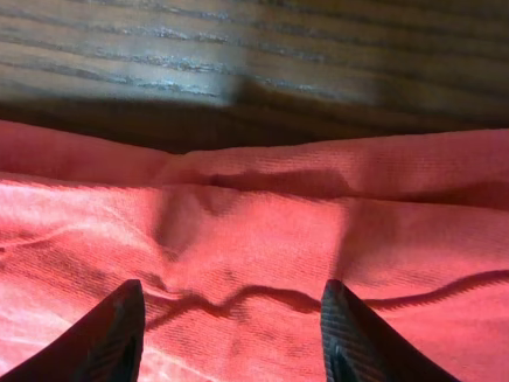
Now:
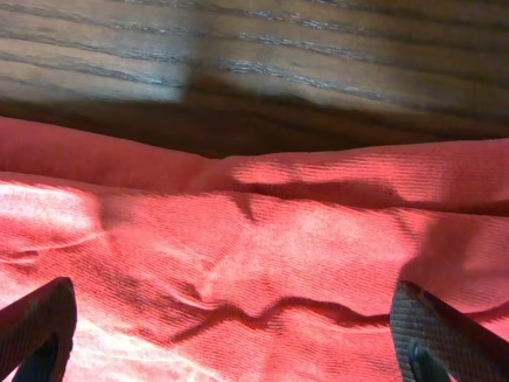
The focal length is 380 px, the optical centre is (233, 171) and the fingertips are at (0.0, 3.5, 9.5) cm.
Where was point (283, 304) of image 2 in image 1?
[245, 293]
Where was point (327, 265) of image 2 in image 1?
[285, 254]
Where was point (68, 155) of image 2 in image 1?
[34, 152]
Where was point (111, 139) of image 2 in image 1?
[77, 136]
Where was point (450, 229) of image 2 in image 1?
[395, 217]
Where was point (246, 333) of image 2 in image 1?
[210, 321]
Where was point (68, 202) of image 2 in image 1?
[34, 198]
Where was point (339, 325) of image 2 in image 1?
[298, 311]
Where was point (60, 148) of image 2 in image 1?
[25, 146]
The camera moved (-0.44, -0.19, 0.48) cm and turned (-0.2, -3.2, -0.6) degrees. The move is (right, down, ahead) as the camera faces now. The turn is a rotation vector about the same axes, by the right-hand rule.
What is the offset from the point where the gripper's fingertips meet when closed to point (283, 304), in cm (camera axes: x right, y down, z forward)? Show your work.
In image 1: (245, 293)
Lens distortion: small
With the camera's turn undone = (245, 293) rotated by (0.2, 3.2, 0.6) degrees = (265, 292)
Disparity in x = 265 - 283 = -18 px
Pixels from centre = 265 - 233 = 32 px
Depth = (focal length * move right - pixels from centre * move ahead) / disparity = (380 * (-0.44) - 32 * 0.48) / (-18) = (-167.2 - 15.36) / (-18) = -182.56 / (-18) = 10.1 cm
Right of the camera = (x - centre x) * depth / focal length = (283 - 233) * 10.1 / 380 = 1.3 cm
Down from the camera = (y - centre y) * depth / focal length = (304 - 171) * 10.1 / 380 = 3.5 cm
Offset = (right, down, depth) - fingertips = (1.3, 3.5, 10.1) - (0.0, 3.5, 9.5) = (1.3, 0.0, 0.6) cm
Between the fingers? maybe
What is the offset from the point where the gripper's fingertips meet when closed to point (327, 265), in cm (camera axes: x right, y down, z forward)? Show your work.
In image 1: (285, 254)
Lens distortion: small
With the camera's turn undone = (285, 254) rotated by (0.2, 3.2, 0.6) degrees = (306, 254)
Disparity in x = 306 - 327 = -21 px
Pixels from centre = 306 - 233 = 73 px
Depth = (focal length * move right - pixels from centre * move ahead) / disparity = (380 * (-0.44) - 73 * 0.48) / (-21) = (-167.2 - 35.04) / (-21) = -202.24 / (-21) = 9.6 cm
Right of the camera = (x - centre x) * depth / focal length = (327 - 233) * 9.6 / 380 = 2.4 cm
Down from the camera = (y - centre y) * depth / focal length = (265 - 171) * 9.6 / 380 = 2.4 cm
Offset = (right, down, depth) - fingertips = (2.4, 2.4, 9.6) - (0.0, 3.5, 9.5) = (2.4, -1.1, 0.1) cm
Between the fingers? maybe
